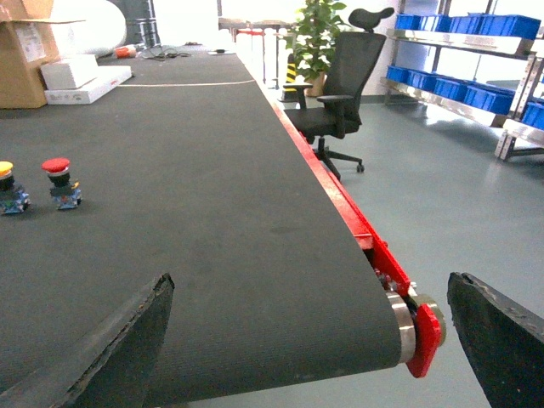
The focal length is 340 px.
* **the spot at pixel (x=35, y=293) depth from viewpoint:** 15.7 inches
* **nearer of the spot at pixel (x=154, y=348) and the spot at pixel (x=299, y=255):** The spot at pixel (x=154, y=348)
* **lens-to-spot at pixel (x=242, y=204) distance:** 23.1 inches
